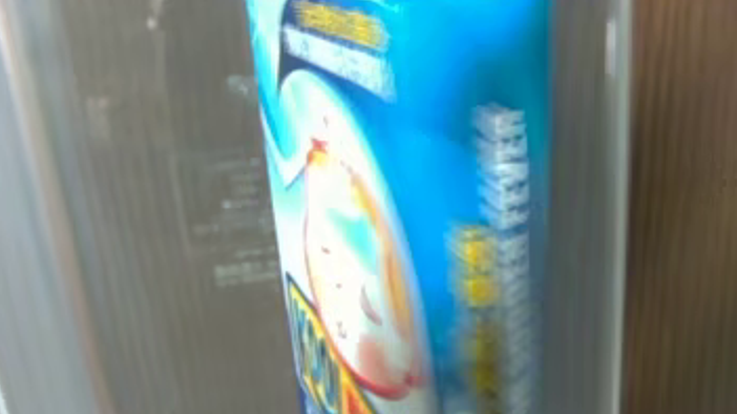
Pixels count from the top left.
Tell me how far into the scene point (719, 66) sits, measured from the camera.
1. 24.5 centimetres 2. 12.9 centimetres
1
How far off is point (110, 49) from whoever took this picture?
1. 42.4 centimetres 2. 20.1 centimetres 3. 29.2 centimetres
2
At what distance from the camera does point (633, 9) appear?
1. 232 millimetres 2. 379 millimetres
1
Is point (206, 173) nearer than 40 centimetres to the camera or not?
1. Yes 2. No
1
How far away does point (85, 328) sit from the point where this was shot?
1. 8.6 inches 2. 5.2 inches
1
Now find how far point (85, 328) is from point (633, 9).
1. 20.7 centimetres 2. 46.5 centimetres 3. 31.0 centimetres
1
